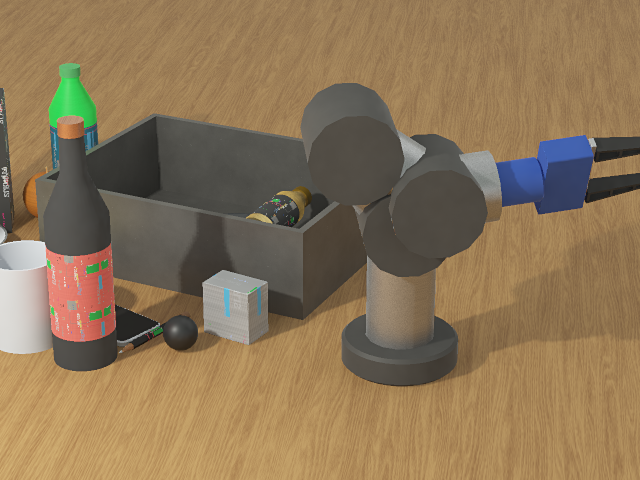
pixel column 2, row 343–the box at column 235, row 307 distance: 0.3 metres.
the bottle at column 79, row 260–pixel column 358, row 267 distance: 0.5 metres.
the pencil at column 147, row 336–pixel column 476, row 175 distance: 0.5 metres.
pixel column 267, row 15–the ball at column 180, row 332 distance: 1.5 metres.
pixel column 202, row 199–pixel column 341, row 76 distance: 0.6 metres.
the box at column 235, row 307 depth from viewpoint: 1.9 metres.
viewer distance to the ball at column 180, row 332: 1.9 metres.
